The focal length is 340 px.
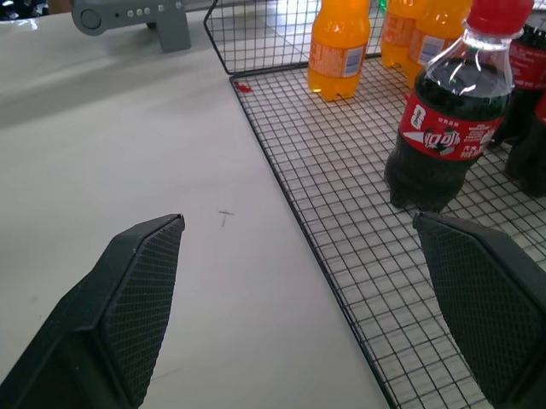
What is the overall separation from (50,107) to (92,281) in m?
0.41

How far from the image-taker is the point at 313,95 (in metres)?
0.41

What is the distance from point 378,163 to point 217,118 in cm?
17.8

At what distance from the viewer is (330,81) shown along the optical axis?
38.2 centimetres

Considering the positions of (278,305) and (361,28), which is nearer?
(278,305)

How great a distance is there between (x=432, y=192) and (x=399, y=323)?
0.11 metres

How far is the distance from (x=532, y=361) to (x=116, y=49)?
0.56 m

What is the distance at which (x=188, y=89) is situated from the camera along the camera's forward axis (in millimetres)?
415

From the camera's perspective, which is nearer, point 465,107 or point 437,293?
point 437,293

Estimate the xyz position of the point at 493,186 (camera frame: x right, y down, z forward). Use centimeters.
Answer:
(20.5, -1.6, 30.8)

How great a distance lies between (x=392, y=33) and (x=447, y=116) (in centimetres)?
25.3

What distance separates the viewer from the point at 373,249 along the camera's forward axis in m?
0.26

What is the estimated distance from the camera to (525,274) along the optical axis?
63mm

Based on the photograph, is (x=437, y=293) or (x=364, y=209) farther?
(x=364, y=209)

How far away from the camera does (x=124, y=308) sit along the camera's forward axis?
0.209 ft

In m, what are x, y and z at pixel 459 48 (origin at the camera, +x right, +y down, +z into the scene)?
(0.118, -0.097, 0.210)

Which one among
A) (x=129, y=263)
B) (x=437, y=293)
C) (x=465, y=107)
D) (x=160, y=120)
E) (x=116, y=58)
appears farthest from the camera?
(x=116, y=58)

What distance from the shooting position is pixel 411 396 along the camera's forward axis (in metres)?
0.19

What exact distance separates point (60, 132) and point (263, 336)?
30.4 cm

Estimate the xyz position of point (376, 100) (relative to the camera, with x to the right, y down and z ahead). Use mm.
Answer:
(127, -122, 401)

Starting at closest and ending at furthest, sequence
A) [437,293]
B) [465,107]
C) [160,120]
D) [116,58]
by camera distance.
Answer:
[437,293] → [465,107] → [160,120] → [116,58]

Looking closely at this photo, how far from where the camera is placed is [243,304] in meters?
0.23

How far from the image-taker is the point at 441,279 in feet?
0.28
